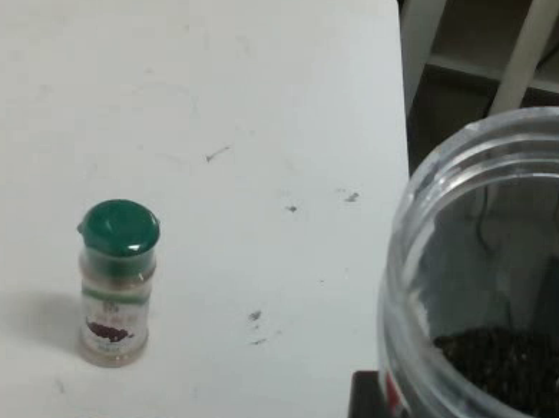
> Please work out how wide the jar located at <119, 228> is.
a. 2.1 centimeters
b. 3.3 centimeters
c. 5.3 centimeters
d. 1.3 centimeters
b. 3.3 centimeters
> what is distance of the jar located at <119, 228> to the camera
a. 21.8 centimeters
b. 42.3 centimeters
b. 42.3 centimeters
